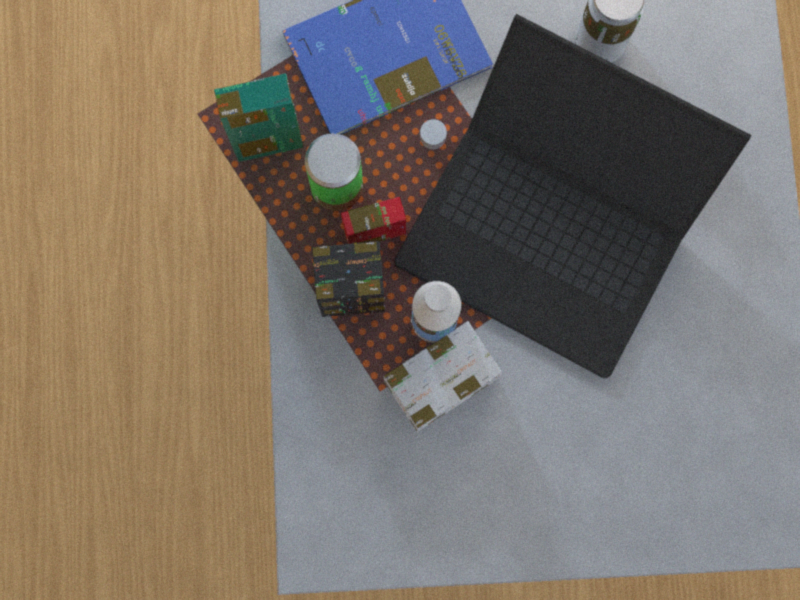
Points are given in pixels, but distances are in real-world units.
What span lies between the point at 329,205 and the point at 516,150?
248mm

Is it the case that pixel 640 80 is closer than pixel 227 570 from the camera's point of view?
Yes

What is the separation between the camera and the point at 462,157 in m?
1.60

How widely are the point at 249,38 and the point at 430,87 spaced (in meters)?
1.04

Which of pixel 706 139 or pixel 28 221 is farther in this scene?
pixel 28 221

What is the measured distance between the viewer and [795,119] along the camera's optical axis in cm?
253.2

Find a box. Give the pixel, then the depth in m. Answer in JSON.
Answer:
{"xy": [442, 376], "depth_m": 1.497}

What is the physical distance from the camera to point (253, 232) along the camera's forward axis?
8.159 ft

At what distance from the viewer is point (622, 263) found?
1.57m

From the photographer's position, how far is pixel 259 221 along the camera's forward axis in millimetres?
2491

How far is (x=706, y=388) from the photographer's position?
1.56 meters

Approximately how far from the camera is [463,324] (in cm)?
150.9

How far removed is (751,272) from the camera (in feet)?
5.20

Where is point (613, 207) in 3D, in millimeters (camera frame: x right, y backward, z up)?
(269, -1588, 117)

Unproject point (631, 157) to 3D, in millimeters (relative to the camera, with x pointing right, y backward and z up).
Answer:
(281, -1526, 173)

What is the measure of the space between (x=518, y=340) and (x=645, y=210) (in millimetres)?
227

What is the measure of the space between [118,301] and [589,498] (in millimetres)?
1236

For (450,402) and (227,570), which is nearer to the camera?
(450,402)
